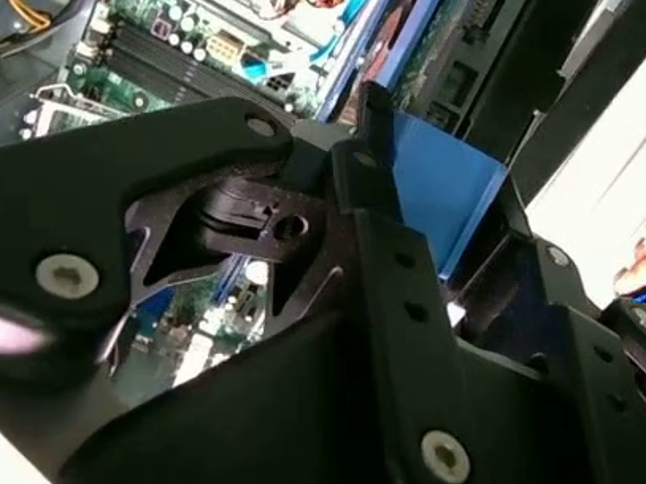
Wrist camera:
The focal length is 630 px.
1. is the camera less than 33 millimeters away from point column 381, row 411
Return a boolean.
False
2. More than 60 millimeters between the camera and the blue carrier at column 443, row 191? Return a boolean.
True
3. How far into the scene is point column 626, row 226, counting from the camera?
About 465 millimeters
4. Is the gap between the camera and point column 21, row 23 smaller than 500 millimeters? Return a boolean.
True
